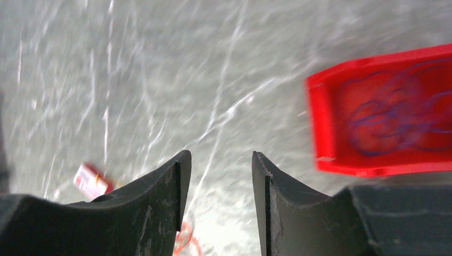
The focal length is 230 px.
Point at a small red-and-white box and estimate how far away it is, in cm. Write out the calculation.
Location: (91, 183)
Edges: (83, 192), (100, 174)
Apparent size = √((100 − 83)² + (192 − 174)²) = 25 px
Actual size ≈ 4.4 cm
Depth = focal length × actual size / apparent size = 230 × 4.4 / 25 = 40.5 cm
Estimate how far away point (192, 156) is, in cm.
37.0
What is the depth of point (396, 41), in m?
0.295
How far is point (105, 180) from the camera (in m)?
0.407
